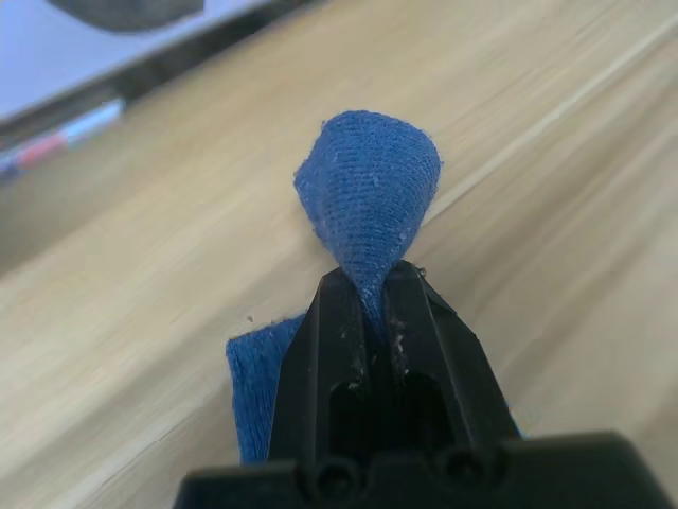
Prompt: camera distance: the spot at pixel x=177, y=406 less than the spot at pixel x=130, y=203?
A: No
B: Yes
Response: B

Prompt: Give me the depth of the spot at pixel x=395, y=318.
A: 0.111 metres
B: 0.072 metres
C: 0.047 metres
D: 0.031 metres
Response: B

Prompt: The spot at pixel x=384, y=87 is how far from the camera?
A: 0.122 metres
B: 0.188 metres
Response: B

